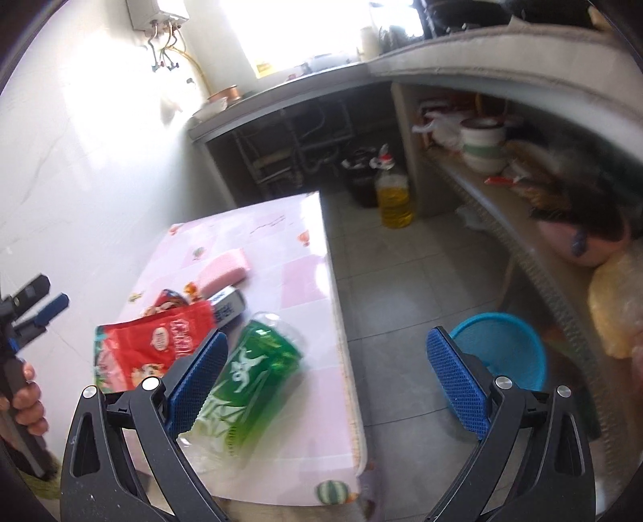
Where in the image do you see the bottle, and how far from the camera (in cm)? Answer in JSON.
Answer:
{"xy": [249, 385], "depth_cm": 19.5}

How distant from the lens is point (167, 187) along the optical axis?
2.681 ft

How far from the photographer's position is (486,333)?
466 millimetres

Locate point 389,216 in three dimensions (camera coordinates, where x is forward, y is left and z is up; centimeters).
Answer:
(109.3, -27.9, 22.2)

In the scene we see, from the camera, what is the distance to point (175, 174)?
2.853ft

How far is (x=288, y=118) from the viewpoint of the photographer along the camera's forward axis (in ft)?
3.639

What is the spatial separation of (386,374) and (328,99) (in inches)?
50.61

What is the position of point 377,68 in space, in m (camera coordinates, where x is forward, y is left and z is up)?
(0.697, -0.187, 0.735)

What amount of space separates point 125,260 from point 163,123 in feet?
2.158

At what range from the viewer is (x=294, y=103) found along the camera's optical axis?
969mm

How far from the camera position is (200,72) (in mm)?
1081

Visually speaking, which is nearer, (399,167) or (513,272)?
(513,272)

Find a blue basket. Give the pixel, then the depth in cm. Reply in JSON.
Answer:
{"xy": [502, 349], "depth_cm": 45.9}

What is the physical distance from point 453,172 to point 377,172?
1.451ft

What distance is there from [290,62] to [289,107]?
21.92 inches

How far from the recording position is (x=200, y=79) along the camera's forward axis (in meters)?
1.077

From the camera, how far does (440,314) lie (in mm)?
726

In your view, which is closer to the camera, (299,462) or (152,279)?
(299,462)

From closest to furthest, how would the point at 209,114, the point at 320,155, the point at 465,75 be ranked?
1. the point at 465,75
2. the point at 209,114
3. the point at 320,155
